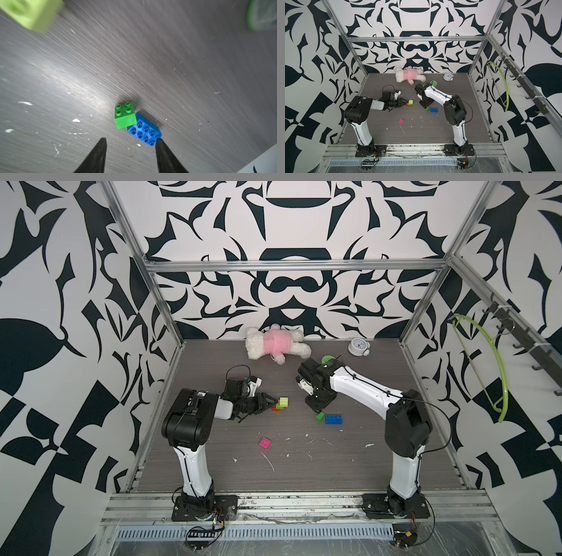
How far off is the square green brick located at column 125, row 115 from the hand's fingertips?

about 5.2 centimeters

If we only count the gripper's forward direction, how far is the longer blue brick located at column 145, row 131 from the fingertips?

about 5.8 centimeters

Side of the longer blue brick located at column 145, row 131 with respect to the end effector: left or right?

right

